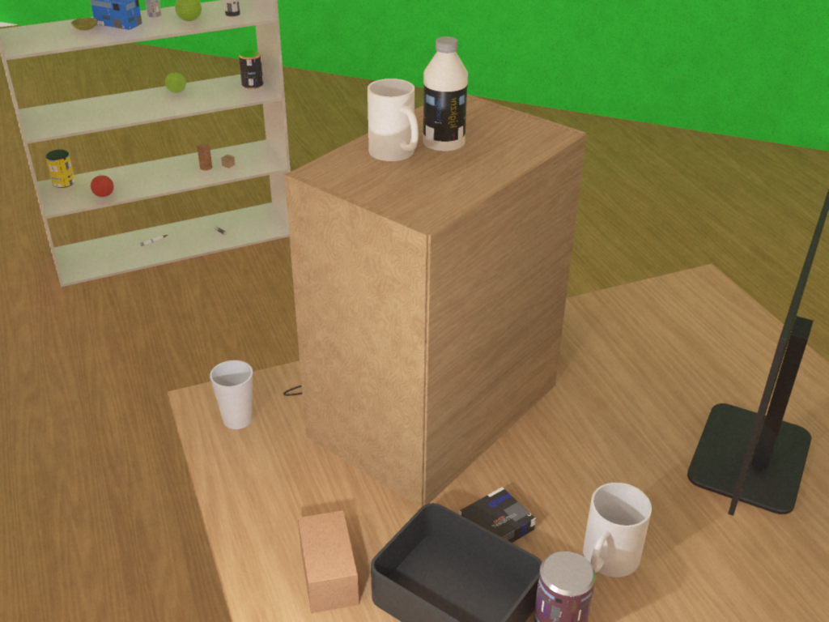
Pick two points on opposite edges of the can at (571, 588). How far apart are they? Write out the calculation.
True span ~ 7.0 cm
Opposite edges: (538, 584), (592, 591)
Apparent span = sqrt((592 - 538)**2 + (591 - 584)**2) = 54 px
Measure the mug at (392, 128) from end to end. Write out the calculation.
True span ~ 11.9 cm
Opposite edges: (392, 78), (393, 160)
Apparent span = sqrt((393 - 392)**2 + (160 - 78)**2) = 82 px
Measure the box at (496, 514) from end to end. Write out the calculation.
True span ~ 8.6 cm
Opposite edges: (479, 498), (519, 537)
Apparent span = sqrt((519 - 479)**2 + (537 - 498)**2) = 56 px
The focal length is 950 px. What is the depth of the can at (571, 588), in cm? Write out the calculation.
Distance from the camera = focal length * true span / apparent span = 950 * 7.0 / 54 = 123.1 cm
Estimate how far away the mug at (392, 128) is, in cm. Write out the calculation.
Distance from the camera = focal length * true span / apparent span = 950 * 11.9 / 82 = 137.9 cm
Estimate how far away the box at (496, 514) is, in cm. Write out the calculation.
Distance from the camera = focal length * true span / apparent span = 950 * 8.6 / 56 = 145.9 cm
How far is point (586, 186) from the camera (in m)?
3.80
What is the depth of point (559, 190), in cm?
144.8
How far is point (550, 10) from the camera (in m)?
4.16
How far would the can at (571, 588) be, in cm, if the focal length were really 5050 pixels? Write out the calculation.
Distance from the camera = focal length * true span / apparent span = 5050 * 7.0 / 54 = 654.6 cm
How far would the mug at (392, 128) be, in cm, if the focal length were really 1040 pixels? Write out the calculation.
Distance from the camera = focal length * true span / apparent span = 1040 * 11.9 / 82 = 150.9 cm
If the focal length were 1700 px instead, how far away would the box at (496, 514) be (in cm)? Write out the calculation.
Distance from the camera = focal length * true span / apparent span = 1700 * 8.6 / 56 = 261.1 cm
